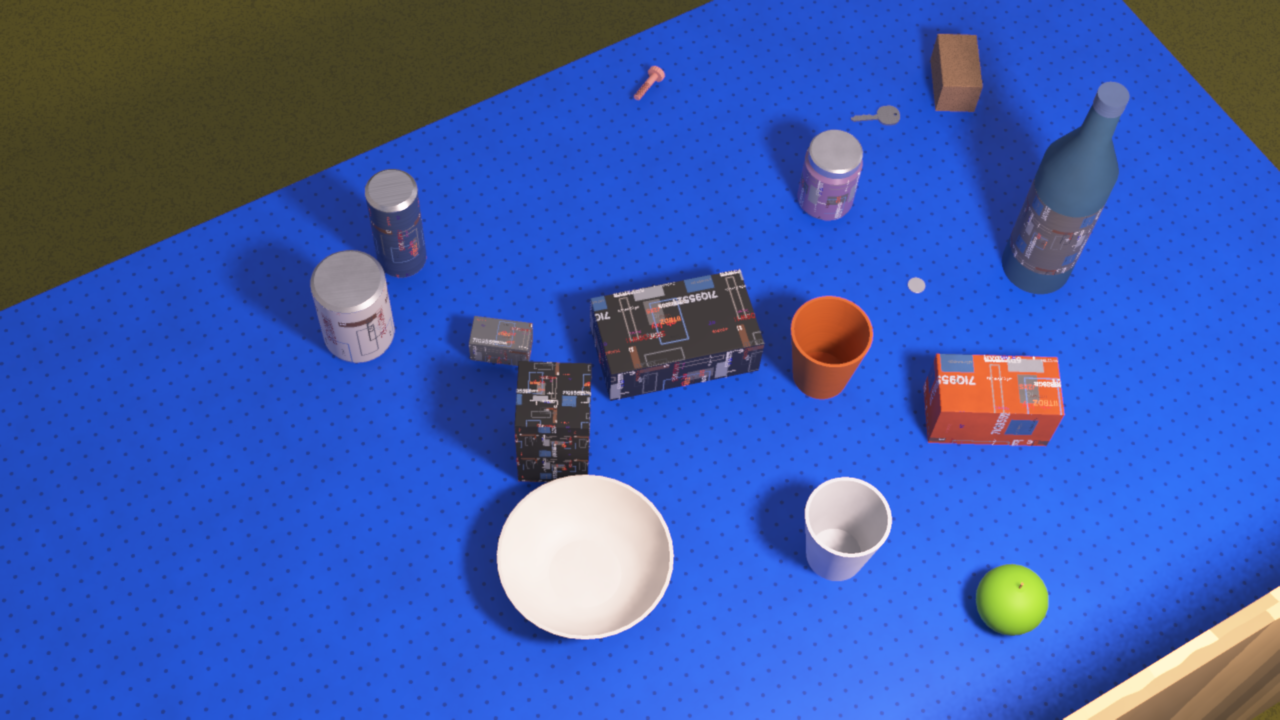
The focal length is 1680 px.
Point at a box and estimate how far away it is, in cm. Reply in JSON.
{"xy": [956, 72], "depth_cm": 191.0}
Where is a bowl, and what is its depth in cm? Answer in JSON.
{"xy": [585, 557], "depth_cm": 165.3}
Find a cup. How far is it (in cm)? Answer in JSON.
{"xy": [844, 527], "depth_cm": 167.2}
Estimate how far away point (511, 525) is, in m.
1.622
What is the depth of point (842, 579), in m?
1.650
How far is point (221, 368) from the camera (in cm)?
174.5
